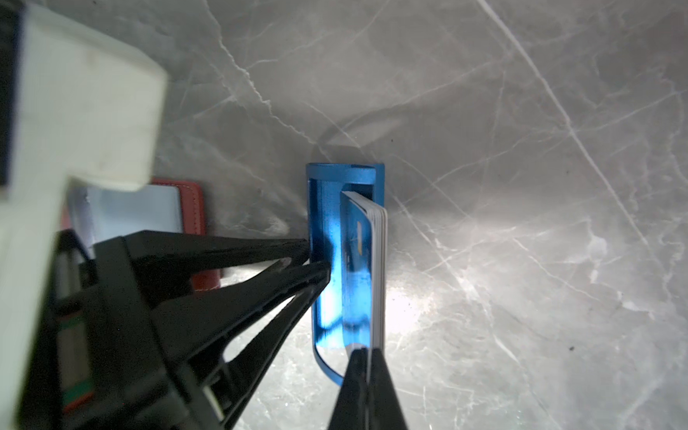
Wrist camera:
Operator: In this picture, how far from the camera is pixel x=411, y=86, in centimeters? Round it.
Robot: 13 cm
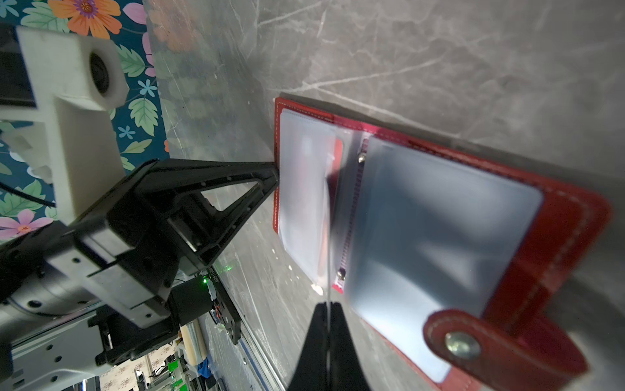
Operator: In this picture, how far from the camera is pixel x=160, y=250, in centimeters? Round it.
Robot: 13 cm
